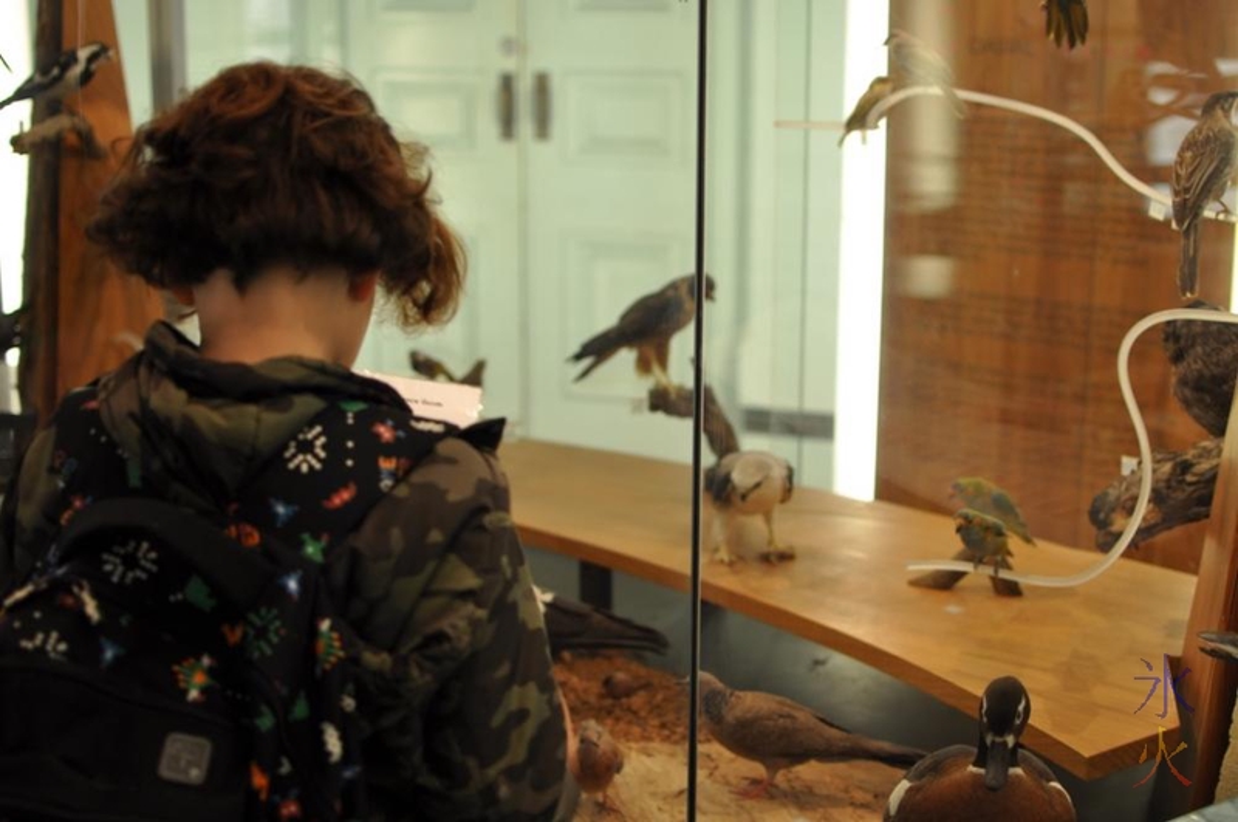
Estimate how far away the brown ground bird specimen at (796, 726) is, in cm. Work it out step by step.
Edges: (697, 680), (924, 756)
Physical size ~ 25.4 cm
Size in the image = sqrt((924 - 697)**2 + (756 - 680)**2) = 239 px
Focal length ~ 1540 px
Distance from the camera = focal length * physical size / size in the image = 1540 * 25.4 / 239 = 163.7 cm
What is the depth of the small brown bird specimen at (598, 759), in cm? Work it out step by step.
Edges: (601, 724), (596, 801)
Physical size ~ 8.5 cm
Size in the image = sqrt((601 - 596)**2 + (801 - 724)**2) = 77 px
Distance from the camera = focal length * physical size / size in the image = 1540 * 8.5 / 77 = 170.0 cm
